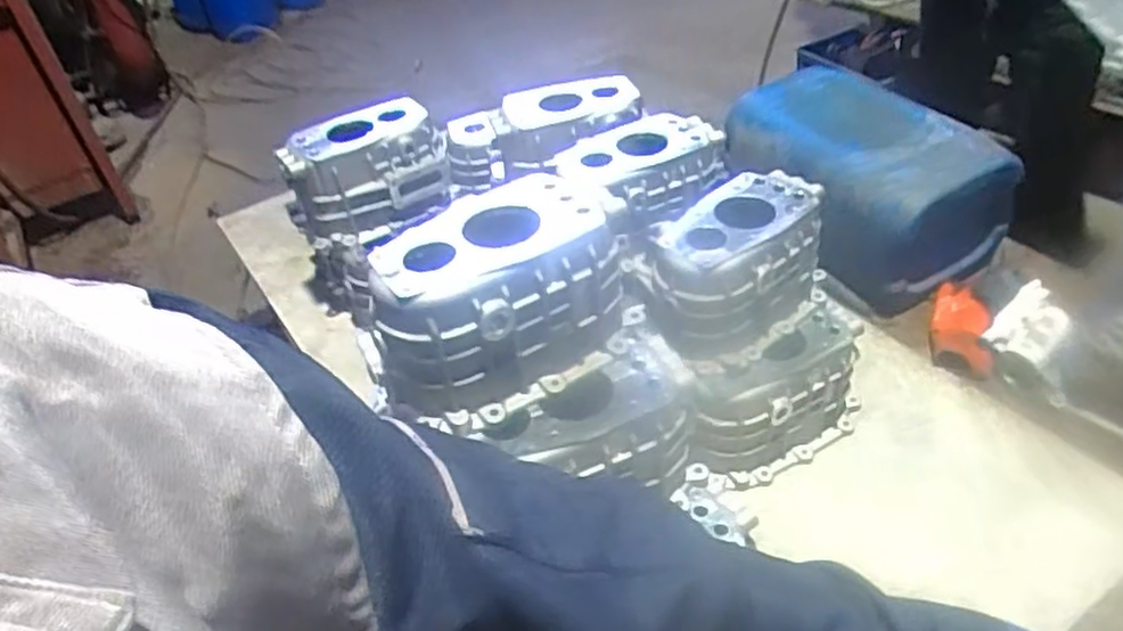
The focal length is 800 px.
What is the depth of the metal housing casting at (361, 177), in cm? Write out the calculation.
Opposite edges: (285, 181), (444, 134)
True size ≈ 28.1 cm
Size in the image = √((444 − 285)² + (181 − 134)²) = 166 px
Distance = focal length × true size / size in the image = 800 × 28.1 / 166 = 135.4 cm
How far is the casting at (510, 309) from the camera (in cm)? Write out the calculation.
Opposite edges: (378, 340), (617, 243)
True size ≈ 26.8 cm
Size in the image = √((617 − 378)² + (340 − 243)²) = 258 px
Distance = focal length × true size / size in the image = 800 × 26.8 / 258 = 83.1 cm
